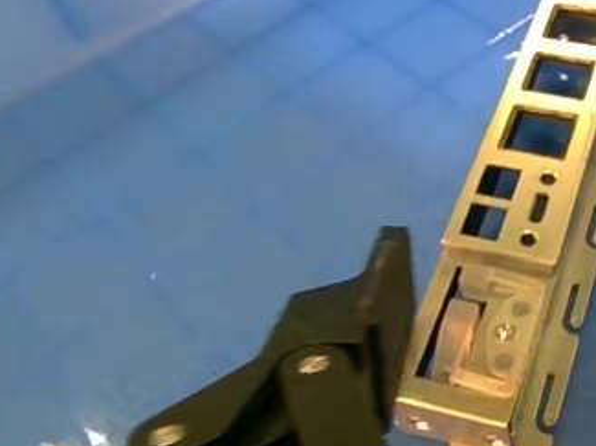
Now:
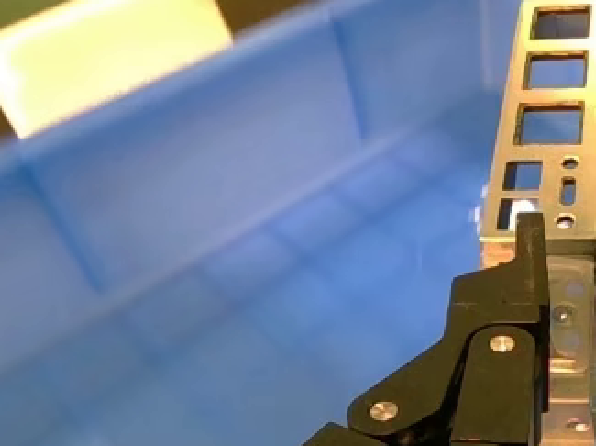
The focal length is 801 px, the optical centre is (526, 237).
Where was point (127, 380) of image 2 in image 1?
[112, 129]
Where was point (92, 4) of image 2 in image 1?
out of view
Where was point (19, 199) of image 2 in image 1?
out of view
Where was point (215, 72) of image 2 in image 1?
out of view
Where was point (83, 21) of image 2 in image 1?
out of view
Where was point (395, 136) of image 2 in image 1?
out of view
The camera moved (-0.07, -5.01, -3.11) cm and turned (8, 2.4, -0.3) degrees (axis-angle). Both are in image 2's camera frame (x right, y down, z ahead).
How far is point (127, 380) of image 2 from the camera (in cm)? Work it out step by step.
Match in image 1: (112, 129)
Lens distortion: small
Corrected for the turn = (112, 129) rotated by (-8, -2.4, 0.3) degrees = (73, 238)
Shift in y = 238 - 380 = -142 px
Pixels from centre = 238 - 237 = 1 px
Depth = (focal length * move down - pixels from centre * move ahead) / shift = (801 * (-5.01) - 1 * (-3.11)) / (-142) = (-4013.01 - (-3.11)) / (-142) = -4009.9 / (-142) = 28.2 cm
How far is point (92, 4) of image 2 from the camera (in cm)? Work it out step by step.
Match in image 1: out of view, so can't triangulate
Estimated depth ~ 40.4 cm
